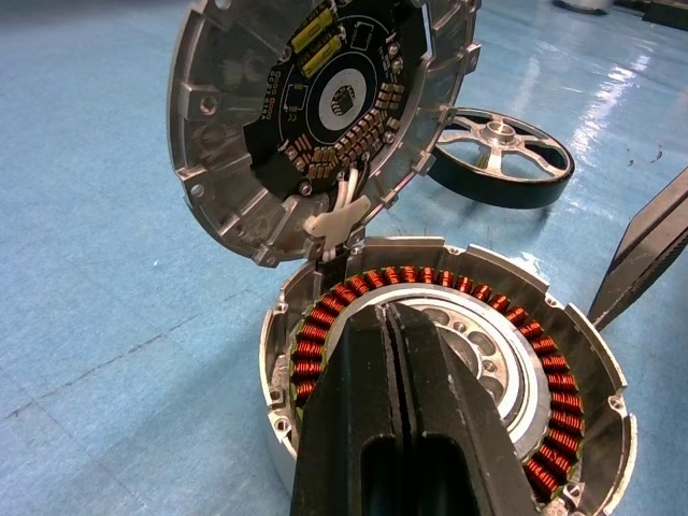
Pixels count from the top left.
distance from camera to the point at (241, 159), in cm? Number only.
Answer: 9.6
Given 7.4 cm, is the point at (535, 312) nearer the camera than that? (yes/no)
Answer: no
Estimate how far from the lens the point at (375, 320) is. (in cm) Number only.
Answer: 8.7
